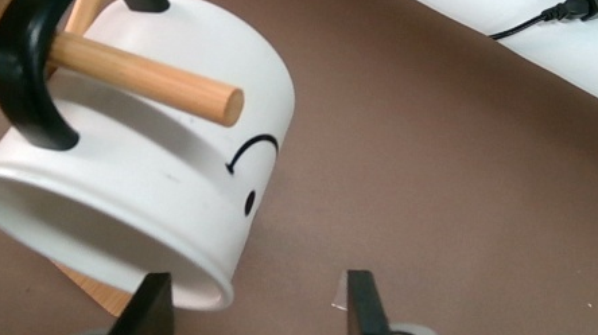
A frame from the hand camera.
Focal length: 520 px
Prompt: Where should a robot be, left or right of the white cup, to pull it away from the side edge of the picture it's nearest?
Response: Right

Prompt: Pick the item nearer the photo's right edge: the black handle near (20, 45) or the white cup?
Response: The white cup

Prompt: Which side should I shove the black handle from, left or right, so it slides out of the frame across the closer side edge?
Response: Right

